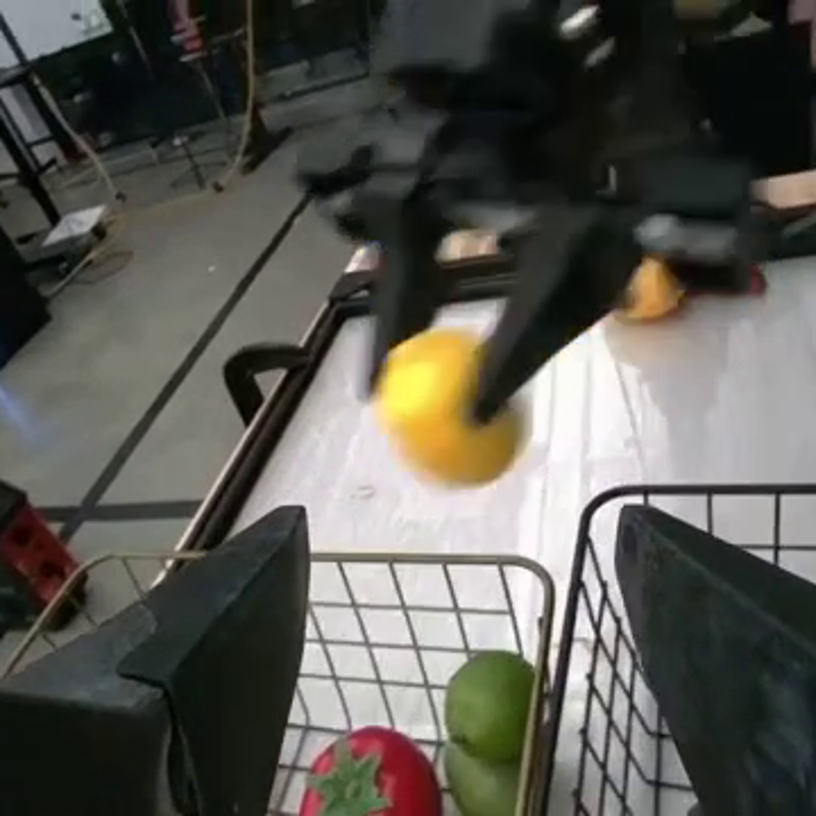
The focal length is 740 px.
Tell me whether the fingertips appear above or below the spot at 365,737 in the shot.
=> Above.
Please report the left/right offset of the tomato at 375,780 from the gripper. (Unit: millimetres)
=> Left 20 millimetres.
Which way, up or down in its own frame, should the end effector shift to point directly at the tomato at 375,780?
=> Down.
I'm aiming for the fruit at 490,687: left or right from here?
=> Right.
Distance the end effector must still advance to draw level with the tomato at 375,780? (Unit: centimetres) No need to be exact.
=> 16 centimetres.
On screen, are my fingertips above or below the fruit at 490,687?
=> Above.
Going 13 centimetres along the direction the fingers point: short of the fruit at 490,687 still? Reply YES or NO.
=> YES.
